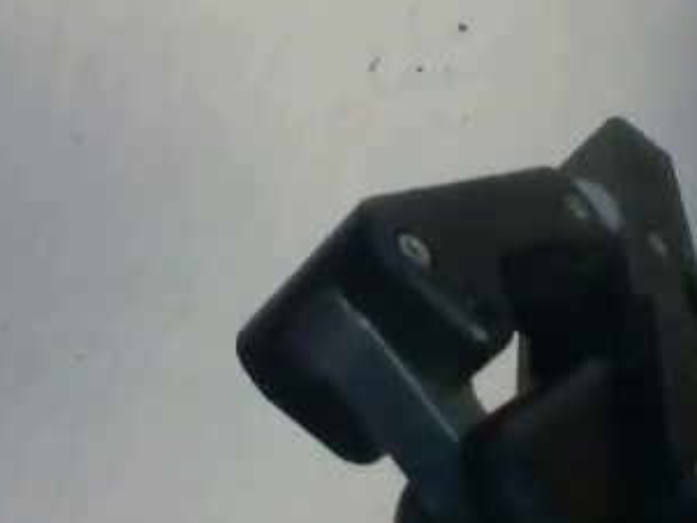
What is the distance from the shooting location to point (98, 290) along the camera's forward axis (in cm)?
41.8

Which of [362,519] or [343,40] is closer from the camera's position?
[343,40]

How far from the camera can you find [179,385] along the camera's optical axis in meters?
0.432

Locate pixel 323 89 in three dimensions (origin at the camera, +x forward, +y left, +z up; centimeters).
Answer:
(41.5, 0.7, 5.0)

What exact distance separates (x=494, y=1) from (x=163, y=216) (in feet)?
0.377

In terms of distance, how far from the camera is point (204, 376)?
43.2 cm

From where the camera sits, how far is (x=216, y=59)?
40.6 cm

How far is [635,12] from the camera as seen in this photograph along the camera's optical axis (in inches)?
16.82

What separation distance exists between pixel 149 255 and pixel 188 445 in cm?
6.2

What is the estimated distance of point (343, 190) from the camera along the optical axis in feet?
1.394

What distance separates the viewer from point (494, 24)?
42.0cm

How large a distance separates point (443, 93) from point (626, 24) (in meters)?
0.059

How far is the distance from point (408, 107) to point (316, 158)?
3.1 cm

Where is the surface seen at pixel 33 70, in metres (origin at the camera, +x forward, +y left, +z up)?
(0.397, 0.085, 0.051)

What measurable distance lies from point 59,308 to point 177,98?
0.232 feet

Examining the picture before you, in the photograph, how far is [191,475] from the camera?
0.441 meters

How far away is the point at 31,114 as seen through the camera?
0.400m

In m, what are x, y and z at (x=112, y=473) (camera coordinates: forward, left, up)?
(0.435, 0.073, -0.065)
